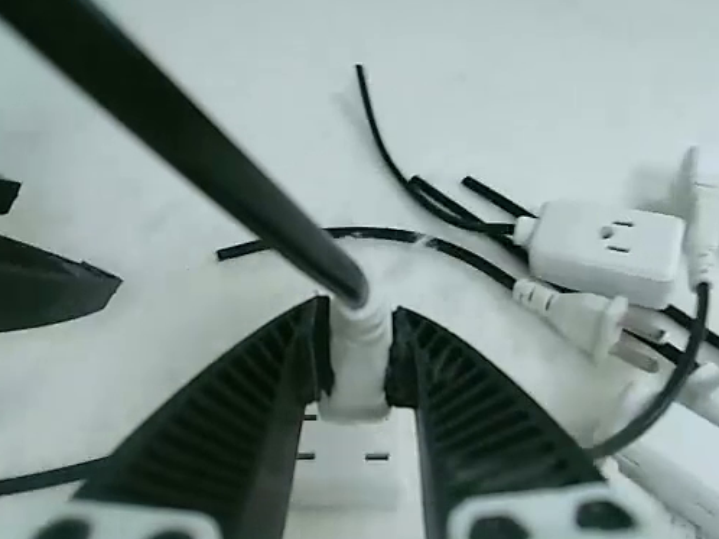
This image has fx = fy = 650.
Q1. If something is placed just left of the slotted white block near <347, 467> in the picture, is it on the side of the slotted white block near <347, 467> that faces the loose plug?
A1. No

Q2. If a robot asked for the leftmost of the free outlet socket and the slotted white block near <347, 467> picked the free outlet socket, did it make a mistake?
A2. Yes

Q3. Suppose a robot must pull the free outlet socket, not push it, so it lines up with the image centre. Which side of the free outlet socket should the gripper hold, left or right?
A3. Left

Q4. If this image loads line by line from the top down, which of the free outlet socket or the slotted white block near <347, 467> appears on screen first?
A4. The free outlet socket

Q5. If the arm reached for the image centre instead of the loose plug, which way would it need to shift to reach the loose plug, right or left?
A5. Right

